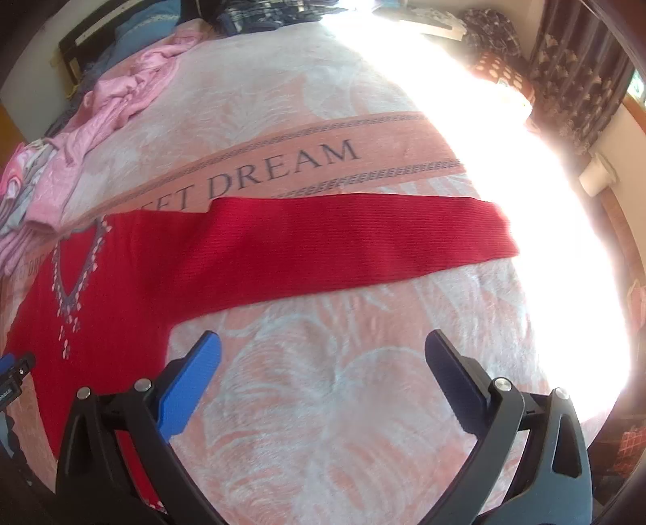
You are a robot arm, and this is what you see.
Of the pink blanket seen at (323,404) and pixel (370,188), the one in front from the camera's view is the pink blanket seen at (323,404).
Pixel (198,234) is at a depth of 24.9 centimetres.
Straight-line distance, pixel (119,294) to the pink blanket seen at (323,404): 27.5 centimetres.
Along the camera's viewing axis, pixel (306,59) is 44.5 centimetres out.
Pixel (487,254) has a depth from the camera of 24.8 centimetres.
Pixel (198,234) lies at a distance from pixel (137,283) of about 10.5 centimetres.
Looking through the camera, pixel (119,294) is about 23.3 centimetres away.
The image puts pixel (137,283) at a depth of 23.7 centimetres.
